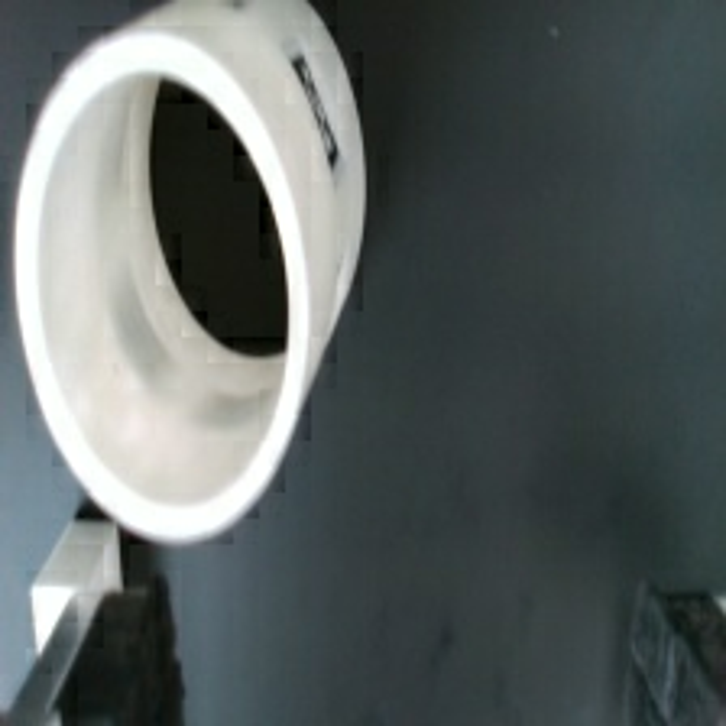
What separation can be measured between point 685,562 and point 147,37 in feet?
0.828

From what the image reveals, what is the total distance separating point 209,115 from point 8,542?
0.470 feet

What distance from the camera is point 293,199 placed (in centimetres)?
10.6

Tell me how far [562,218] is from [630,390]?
0.180 ft

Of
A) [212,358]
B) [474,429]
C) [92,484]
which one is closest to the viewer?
[92,484]

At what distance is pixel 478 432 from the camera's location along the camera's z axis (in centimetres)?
22.5

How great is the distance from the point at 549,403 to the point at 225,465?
0.149 m

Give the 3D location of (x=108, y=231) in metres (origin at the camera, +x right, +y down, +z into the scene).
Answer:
(-0.074, -0.020, 0.147)

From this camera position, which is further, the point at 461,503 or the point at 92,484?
the point at 461,503

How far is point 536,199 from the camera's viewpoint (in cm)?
20.9

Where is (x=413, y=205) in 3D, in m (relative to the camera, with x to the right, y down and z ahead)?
(0.018, -0.035, 0.208)

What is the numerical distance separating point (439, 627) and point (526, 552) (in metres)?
0.045

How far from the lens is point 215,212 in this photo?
0.677ft

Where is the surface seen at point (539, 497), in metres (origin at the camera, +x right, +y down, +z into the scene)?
(0.077, 0.036, 0.232)

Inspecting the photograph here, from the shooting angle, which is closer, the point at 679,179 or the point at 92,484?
the point at 92,484

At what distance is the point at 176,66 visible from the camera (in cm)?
10.0

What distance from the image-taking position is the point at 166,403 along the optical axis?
0.152m

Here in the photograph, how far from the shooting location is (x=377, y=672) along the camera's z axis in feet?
0.805

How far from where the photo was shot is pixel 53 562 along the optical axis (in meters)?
0.206

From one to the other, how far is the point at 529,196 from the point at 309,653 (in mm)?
153

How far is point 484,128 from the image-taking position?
203 mm

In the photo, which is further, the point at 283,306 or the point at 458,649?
the point at 458,649

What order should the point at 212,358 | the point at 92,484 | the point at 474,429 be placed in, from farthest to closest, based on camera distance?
the point at 474,429 → the point at 212,358 → the point at 92,484
